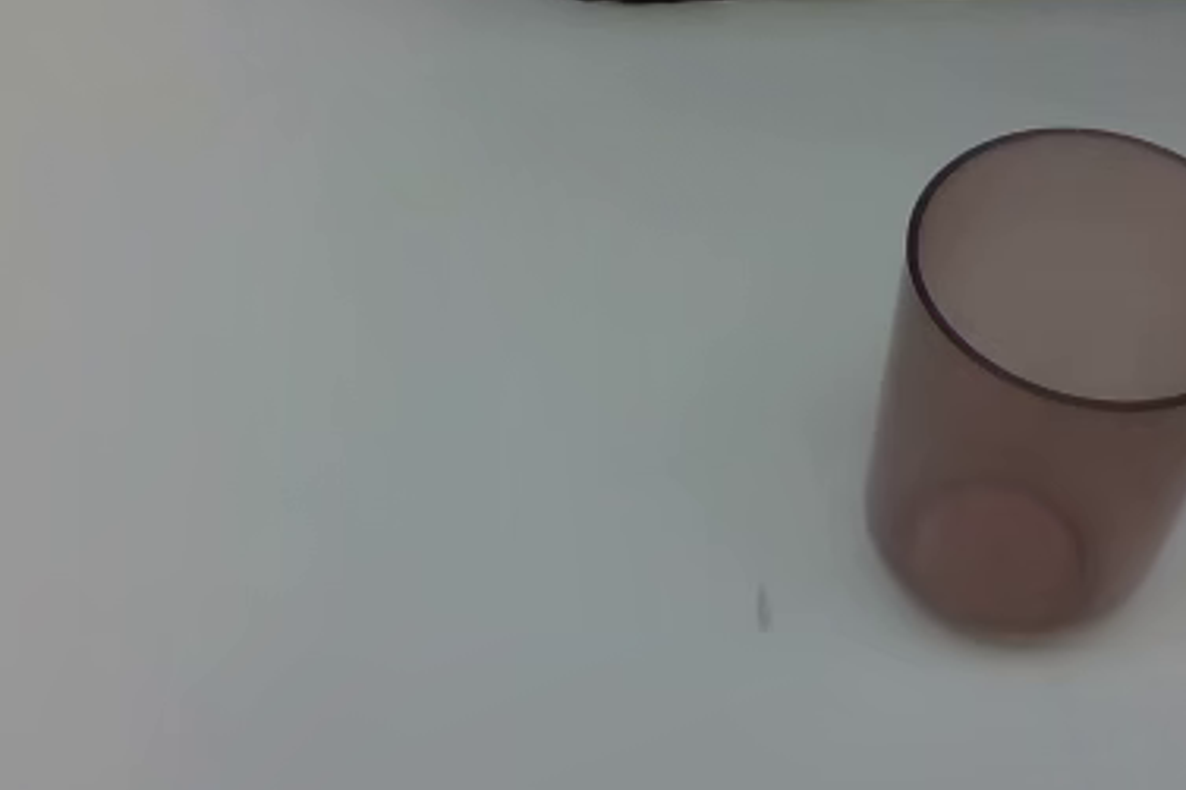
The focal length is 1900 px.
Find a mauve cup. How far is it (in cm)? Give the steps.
Position in the image: (1096, 287)
Edge pixels: (1037, 629), (1118, 135)
Size in pixels = sqrt((1118 - 1037)**2 + (629 - 135)**2) = 501 px
Actual size ~ 10.3 cm
Distance from the camera = focal length * actual size / size in pixels = 1900 * 10.3 / 501 = 39.1 cm
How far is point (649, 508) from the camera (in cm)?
42.8
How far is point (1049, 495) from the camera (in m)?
0.356
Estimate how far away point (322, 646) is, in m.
0.403
